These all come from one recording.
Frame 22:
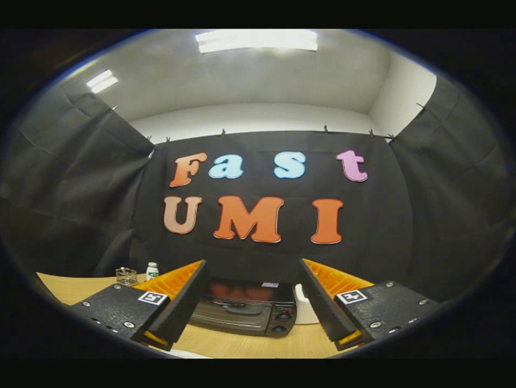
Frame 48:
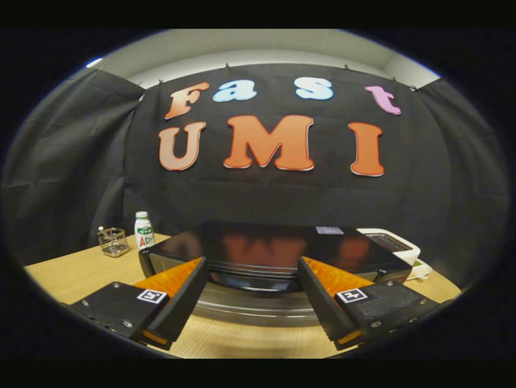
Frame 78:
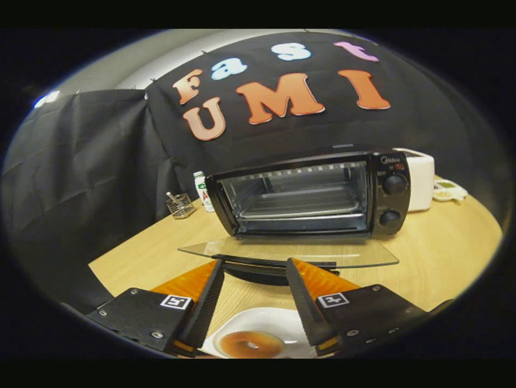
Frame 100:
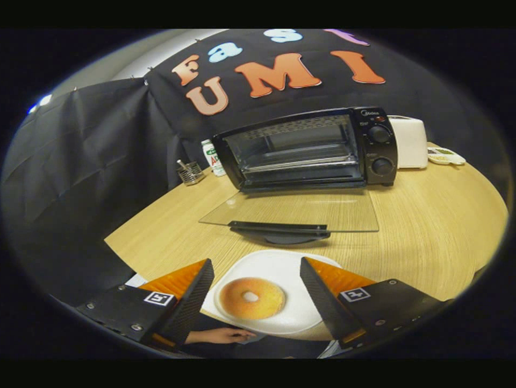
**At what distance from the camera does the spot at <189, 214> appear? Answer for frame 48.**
Depth: 0.641 m.

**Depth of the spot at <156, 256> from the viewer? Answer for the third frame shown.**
Roughly 0.260 m.

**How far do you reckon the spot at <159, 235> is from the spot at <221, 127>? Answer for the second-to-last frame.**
About 0.786 m, straight-line.

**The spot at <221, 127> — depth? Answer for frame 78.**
Close to 0.699 m.

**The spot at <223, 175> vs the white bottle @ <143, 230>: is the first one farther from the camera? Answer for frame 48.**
Yes.

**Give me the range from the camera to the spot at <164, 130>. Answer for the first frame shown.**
I'd say 1.074 m.

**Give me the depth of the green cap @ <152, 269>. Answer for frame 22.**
Estimated at 0.381 m.

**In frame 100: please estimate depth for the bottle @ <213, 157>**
About 0.587 m.

